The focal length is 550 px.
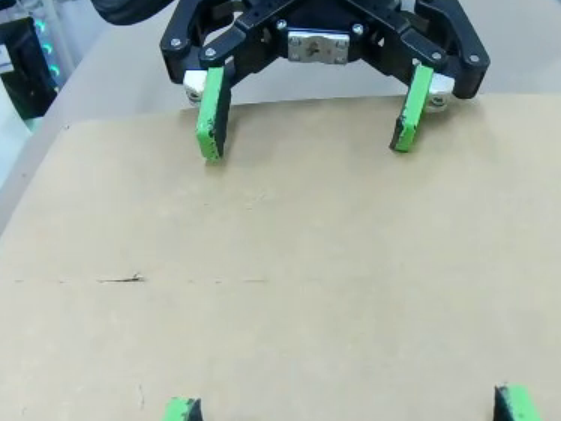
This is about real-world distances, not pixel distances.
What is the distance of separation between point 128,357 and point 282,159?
155 millimetres

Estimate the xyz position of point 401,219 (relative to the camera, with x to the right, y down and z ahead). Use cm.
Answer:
(6.5, 0.4, 29.0)

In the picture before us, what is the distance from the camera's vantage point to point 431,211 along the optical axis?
291 mm

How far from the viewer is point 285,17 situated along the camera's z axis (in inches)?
12.87

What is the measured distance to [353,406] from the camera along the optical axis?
0.171 metres

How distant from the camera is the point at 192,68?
31.9 cm

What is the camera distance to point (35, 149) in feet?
1.738

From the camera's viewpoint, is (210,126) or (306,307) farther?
(210,126)

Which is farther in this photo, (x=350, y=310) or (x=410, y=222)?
(x=410, y=222)

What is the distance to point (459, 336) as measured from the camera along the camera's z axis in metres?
0.192

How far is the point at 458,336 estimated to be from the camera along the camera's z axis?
0.192 metres

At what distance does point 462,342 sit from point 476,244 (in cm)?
9.2

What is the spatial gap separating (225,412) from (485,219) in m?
0.181

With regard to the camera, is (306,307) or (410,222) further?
(410,222)

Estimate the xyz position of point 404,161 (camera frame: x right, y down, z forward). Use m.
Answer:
(0.074, -0.031, 0.325)

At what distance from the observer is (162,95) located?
0.567 metres

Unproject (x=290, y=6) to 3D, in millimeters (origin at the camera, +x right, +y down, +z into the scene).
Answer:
(5, -127, 325)

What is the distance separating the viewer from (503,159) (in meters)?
0.318

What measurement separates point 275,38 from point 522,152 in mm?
171

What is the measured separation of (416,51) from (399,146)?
0.059m

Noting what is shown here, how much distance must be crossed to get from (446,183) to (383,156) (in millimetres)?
44
